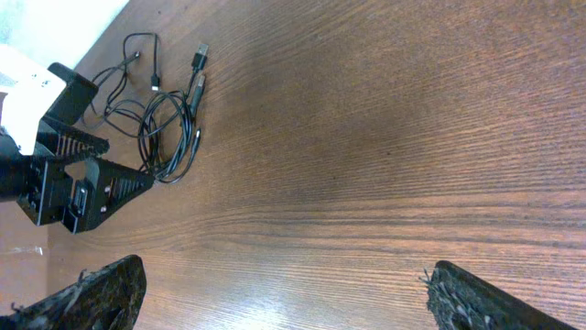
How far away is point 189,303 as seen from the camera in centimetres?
35.3

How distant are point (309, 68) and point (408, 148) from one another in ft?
0.363

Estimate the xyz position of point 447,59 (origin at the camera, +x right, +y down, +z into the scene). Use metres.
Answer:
(0.099, -0.066, 0.186)

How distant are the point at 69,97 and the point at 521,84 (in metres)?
0.344

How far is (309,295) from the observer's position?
9.62 inches

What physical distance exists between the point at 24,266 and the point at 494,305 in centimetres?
99.9

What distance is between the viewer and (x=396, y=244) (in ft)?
0.660

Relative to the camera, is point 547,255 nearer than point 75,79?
Yes

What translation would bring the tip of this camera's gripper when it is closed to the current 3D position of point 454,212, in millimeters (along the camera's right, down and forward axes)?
(100, -6, 84)

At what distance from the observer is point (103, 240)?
1.758ft

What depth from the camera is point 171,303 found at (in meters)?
0.379

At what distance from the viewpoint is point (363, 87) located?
22.2 cm

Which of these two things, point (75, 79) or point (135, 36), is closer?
point (75, 79)

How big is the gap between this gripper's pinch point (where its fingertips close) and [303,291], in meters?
0.169

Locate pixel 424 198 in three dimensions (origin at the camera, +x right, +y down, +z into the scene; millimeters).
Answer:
(86, 22, 191)

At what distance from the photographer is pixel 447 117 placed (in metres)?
0.184

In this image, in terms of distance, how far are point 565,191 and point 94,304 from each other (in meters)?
0.202

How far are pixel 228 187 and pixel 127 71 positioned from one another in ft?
1.103

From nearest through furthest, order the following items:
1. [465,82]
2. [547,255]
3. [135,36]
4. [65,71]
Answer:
1. [547,255]
2. [465,82]
3. [65,71]
4. [135,36]

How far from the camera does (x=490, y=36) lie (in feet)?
0.564

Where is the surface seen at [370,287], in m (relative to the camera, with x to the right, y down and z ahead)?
(0.057, 0.087, 0.211)

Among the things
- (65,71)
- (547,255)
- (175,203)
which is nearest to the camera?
(547,255)

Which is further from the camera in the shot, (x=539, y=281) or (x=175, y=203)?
(x=175, y=203)

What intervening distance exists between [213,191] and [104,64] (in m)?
0.432

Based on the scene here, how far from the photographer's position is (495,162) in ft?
0.549

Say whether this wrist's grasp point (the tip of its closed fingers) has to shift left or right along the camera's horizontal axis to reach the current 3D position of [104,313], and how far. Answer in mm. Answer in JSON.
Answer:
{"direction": "left", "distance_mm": 47}

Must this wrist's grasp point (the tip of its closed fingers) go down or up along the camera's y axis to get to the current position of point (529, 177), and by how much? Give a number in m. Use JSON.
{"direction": "up", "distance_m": 0.028}
